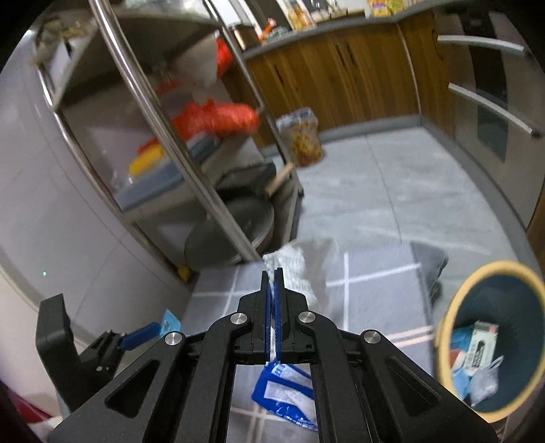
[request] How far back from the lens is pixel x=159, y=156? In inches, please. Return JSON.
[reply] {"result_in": 15.6}
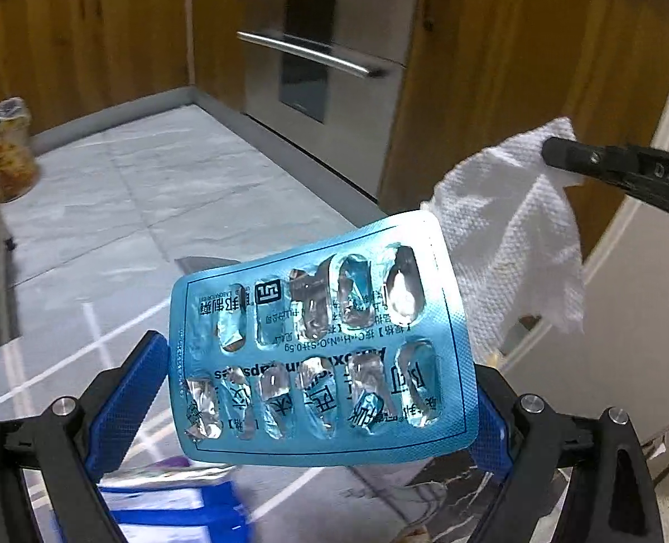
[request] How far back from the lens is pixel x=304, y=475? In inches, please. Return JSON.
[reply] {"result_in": 10.5}
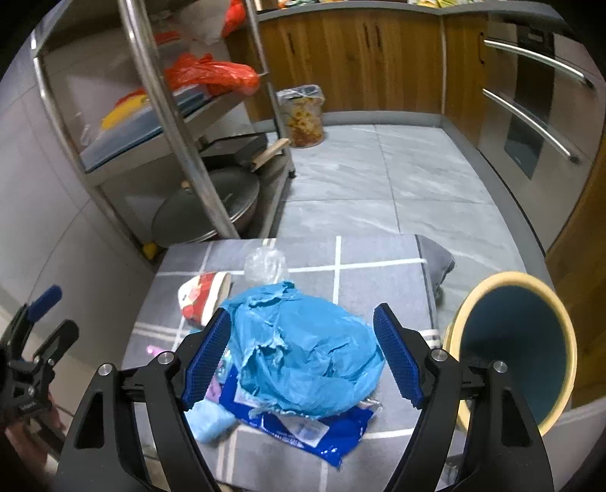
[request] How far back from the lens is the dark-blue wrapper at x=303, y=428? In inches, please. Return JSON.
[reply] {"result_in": 7.8}
